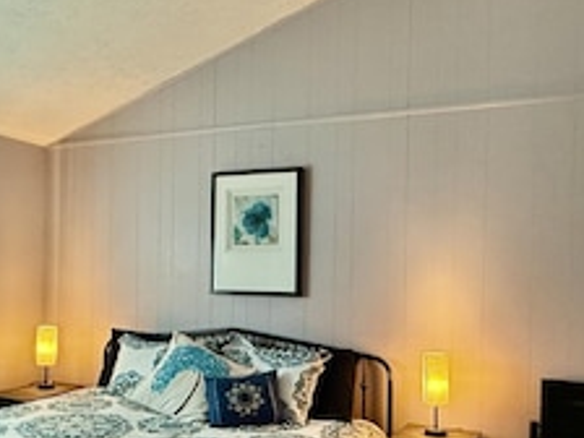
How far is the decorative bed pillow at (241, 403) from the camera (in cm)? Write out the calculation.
Edges: (204, 399), (277, 399)
Real size ≈ 32.3 cm
Size in the image = 277 - 204 = 73 px
Focal length ≈ 760 px
Depth = focal length × real size / size in the image = 760 × 32.3 / 73 = 336.3 cm
